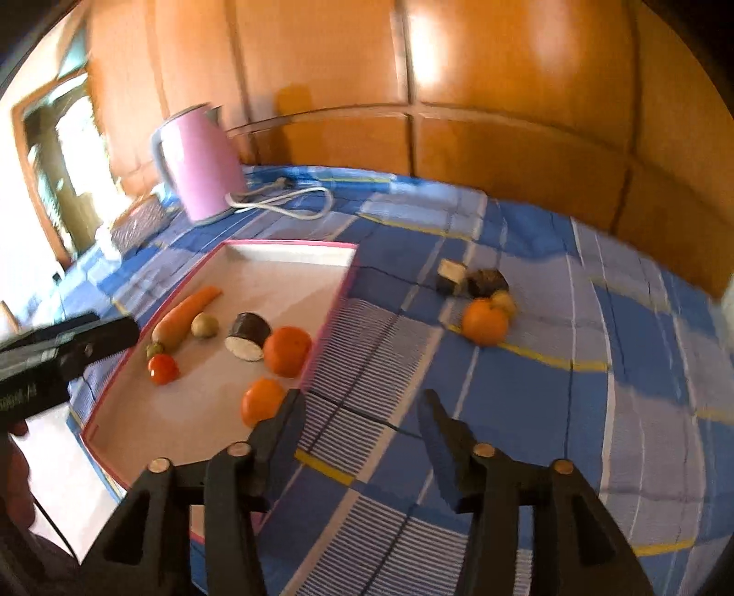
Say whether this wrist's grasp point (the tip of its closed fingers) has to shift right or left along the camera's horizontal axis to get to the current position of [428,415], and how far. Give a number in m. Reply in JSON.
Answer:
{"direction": "right", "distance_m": 0.024}

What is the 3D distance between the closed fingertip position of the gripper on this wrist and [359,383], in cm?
8.2

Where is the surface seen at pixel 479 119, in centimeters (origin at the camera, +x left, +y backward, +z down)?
(-19.0, -33.8, -32.0)

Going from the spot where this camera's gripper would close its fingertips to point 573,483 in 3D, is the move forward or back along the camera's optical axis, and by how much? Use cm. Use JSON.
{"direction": "back", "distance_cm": 7.7}

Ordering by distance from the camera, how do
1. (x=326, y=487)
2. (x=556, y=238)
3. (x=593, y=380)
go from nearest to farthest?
1. (x=326, y=487)
2. (x=593, y=380)
3. (x=556, y=238)

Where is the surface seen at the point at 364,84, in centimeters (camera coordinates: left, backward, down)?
(-0.6, -36.6, -41.2)

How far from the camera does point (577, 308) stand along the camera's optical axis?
223 millimetres

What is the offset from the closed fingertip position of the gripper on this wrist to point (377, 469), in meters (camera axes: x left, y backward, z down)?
(-0.010, -0.032, 0.059)

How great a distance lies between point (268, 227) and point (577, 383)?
17.69 inches

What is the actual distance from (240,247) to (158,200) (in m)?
0.404

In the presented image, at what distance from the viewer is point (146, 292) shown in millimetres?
334

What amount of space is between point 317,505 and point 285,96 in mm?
654

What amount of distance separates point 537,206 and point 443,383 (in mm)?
387

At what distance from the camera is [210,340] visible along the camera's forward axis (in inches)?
9.84

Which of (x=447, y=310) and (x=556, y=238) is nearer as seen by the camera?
(x=447, y=310)

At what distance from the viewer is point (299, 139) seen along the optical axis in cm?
49.5

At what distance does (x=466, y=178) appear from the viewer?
421 millimetres

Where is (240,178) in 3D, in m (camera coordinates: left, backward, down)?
(0.240, -0.475, -0.282)

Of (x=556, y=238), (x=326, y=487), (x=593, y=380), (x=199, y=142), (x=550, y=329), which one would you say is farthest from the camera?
(x=199, y=142)

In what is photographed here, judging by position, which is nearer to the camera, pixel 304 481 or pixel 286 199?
pixel 304 481

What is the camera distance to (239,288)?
0.304m

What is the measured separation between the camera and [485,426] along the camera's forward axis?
0.177 m

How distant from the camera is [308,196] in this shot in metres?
0.475

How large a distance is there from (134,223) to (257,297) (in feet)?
1.528

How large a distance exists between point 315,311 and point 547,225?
1.139 feet

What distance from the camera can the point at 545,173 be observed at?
1.124 feet

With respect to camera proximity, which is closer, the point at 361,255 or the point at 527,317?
the point at 527,317
